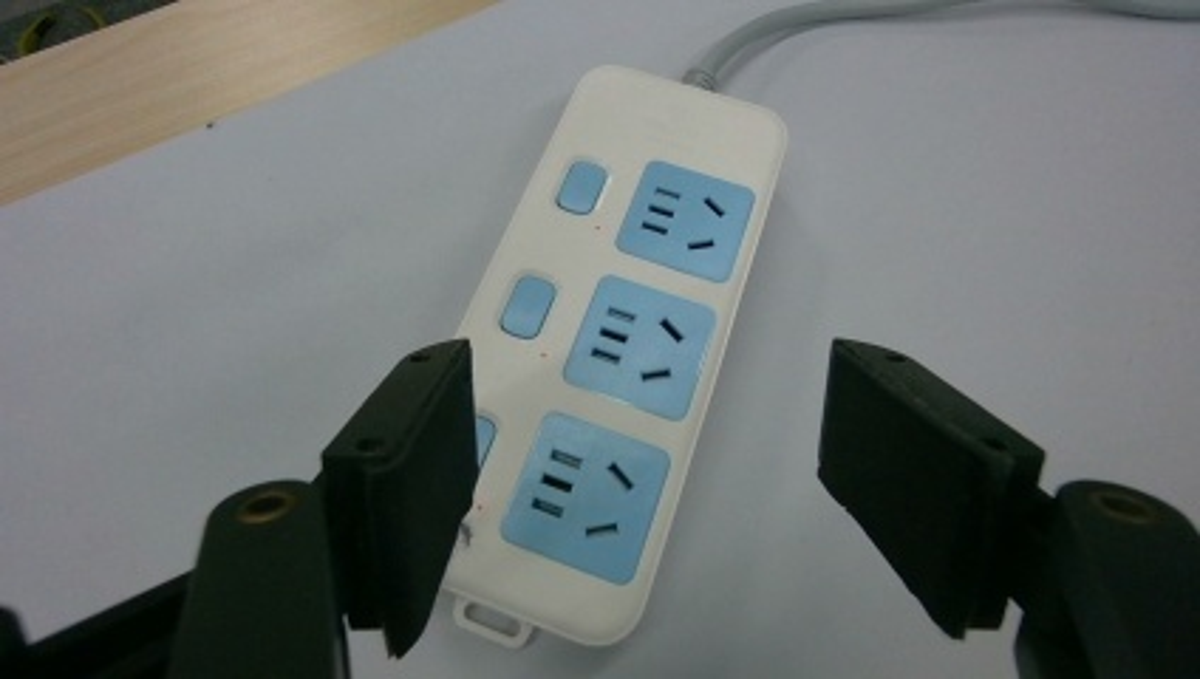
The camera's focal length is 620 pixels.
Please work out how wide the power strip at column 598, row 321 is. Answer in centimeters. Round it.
7 cm.
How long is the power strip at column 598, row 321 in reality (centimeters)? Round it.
18 cm.
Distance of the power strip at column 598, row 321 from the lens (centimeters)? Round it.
17 cm.
